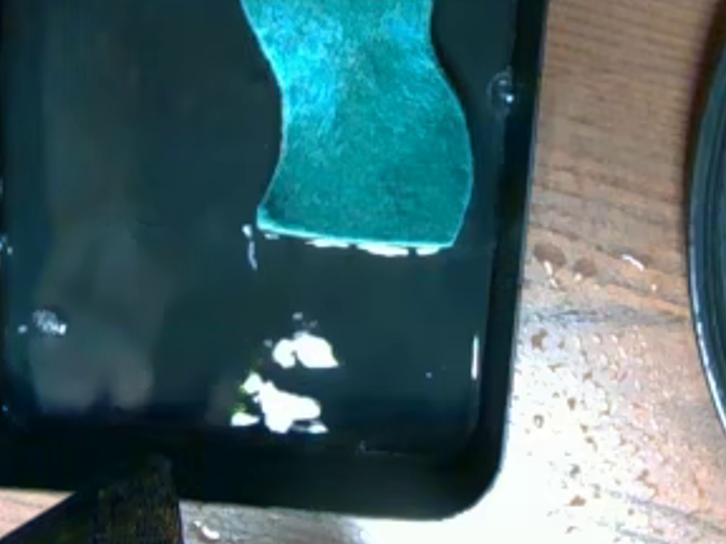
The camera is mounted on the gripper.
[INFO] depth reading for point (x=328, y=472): 29.4 centimetres
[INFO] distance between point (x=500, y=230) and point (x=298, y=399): 9.6 centimetres
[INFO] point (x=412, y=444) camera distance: 30.5 centimetres
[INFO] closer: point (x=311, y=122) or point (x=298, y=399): Point (x=311, y=122)
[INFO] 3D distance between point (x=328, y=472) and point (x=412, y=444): 3.2 centimetres
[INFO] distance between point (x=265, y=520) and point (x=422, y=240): 13.2 centimetres
